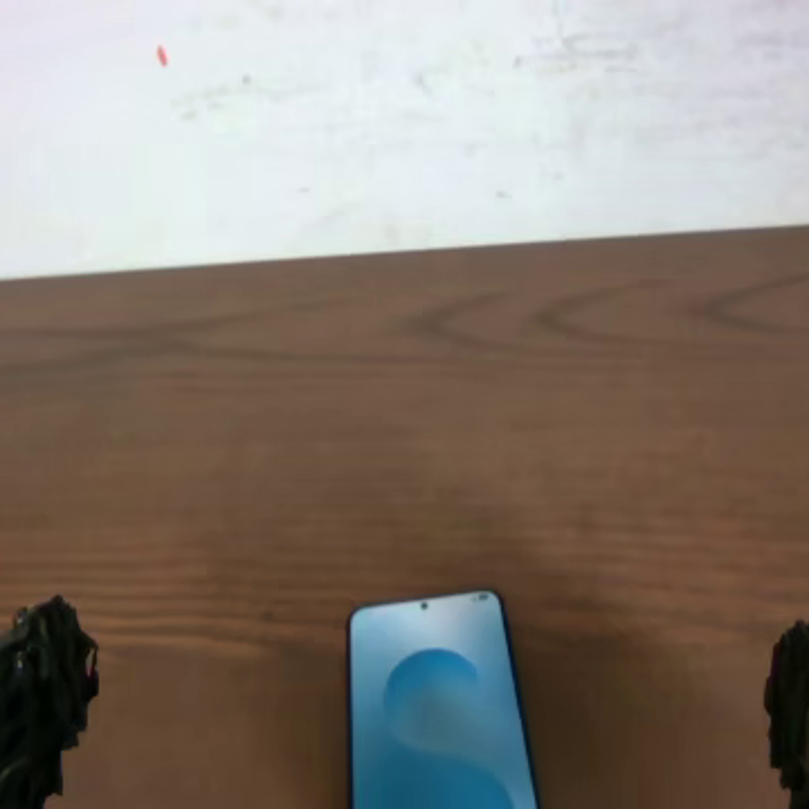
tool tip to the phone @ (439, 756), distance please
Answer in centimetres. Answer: roughly 22.9 cm
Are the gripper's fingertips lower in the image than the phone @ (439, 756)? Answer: no
